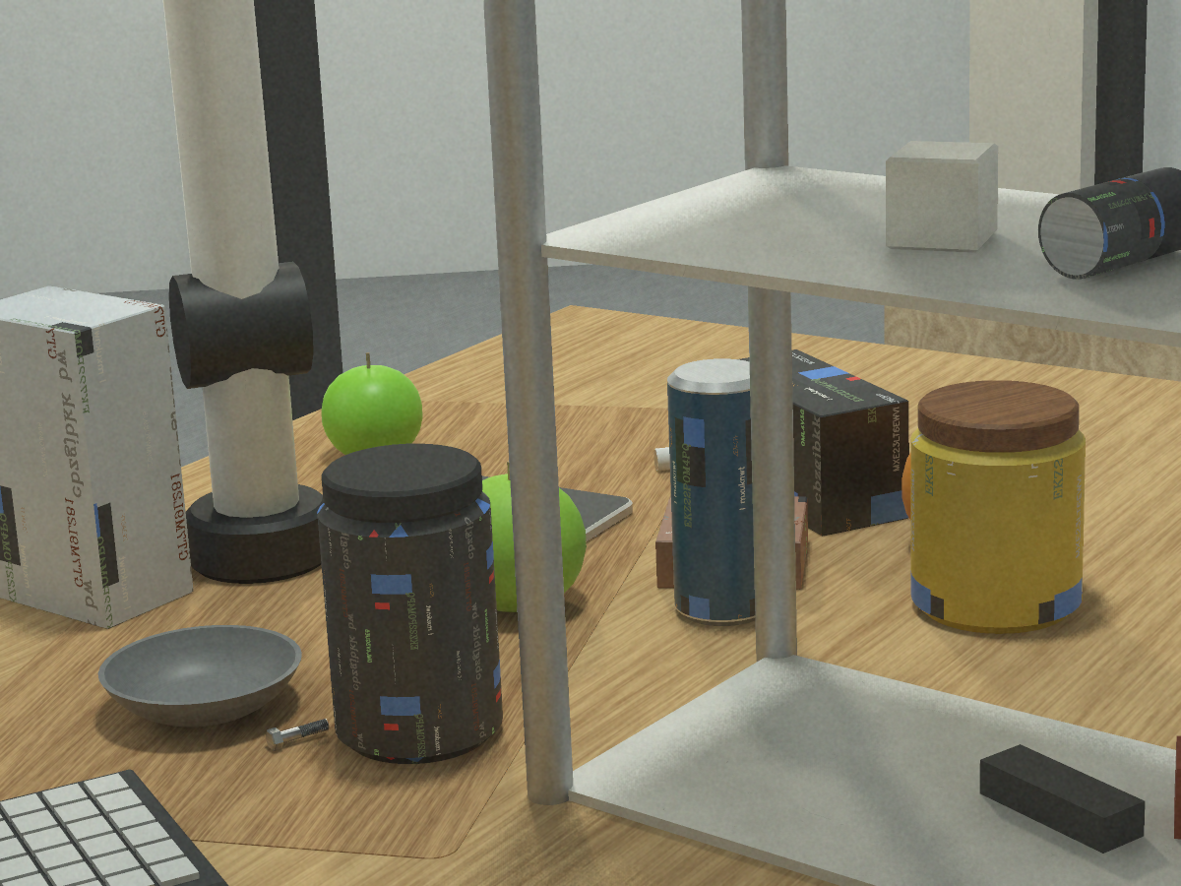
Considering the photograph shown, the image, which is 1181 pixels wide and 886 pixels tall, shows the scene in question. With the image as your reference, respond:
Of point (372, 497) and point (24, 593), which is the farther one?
point (24, 593)

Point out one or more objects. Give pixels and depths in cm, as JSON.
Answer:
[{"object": "can", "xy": [712, 491], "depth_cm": 123.8}, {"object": "battery", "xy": [1112, 223], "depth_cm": 89.0}]

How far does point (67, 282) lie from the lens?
478.0 cm

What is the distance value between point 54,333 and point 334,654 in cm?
26.2

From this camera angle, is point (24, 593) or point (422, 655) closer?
point (422, 655)

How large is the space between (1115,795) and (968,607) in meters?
0.233

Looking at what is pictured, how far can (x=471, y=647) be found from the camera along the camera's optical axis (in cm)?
110.8

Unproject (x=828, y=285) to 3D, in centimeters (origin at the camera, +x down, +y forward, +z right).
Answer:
(-6.0, 91.4, 9.1)

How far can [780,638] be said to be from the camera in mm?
1204

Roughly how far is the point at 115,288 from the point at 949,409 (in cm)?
374.7

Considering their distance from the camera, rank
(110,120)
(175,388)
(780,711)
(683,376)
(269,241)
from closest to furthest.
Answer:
(780,711) < (683,376) < (269,241) < (175,388) < (110,120)

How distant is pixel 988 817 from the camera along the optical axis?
1.032 meters

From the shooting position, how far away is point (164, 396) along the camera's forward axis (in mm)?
1302

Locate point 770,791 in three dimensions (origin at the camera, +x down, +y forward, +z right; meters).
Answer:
(0.155, 1.064, 0.080)

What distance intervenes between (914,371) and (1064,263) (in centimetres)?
79.8

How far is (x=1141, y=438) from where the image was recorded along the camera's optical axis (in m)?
1.536

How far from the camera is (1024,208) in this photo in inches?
40.37

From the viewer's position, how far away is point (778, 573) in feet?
3.915
